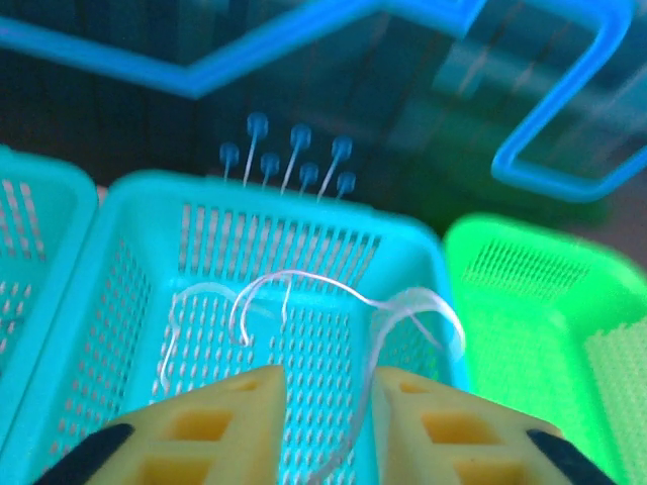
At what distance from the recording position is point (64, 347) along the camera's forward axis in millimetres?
212

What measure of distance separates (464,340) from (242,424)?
261mm

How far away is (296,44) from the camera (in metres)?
0.27

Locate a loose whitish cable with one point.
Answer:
[333, 281]

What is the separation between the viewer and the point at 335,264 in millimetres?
361

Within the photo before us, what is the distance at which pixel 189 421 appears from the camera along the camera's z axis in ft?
0.23

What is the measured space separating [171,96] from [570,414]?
0.49 metres

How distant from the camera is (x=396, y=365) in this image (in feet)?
1.08

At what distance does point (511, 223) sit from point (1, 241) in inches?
17.87

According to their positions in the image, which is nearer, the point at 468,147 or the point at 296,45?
the point at 296,45

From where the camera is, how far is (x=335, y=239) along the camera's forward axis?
338 millimetres

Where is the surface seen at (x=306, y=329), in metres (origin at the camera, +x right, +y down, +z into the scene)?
(-0.016, 0.082, 0.369)

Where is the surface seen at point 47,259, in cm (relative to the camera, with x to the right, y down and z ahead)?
(-22.4, 1.4, 31.5)

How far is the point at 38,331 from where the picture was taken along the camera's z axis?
0.21 m

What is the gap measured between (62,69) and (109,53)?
44mm

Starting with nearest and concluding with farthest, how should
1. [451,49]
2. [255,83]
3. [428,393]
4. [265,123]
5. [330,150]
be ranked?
1. [428,393]
2. [451,49]
3. [255,83]
4. [265,123]
5. [330,150]

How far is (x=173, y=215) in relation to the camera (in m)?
0.30

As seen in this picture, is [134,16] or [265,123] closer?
[134,16]
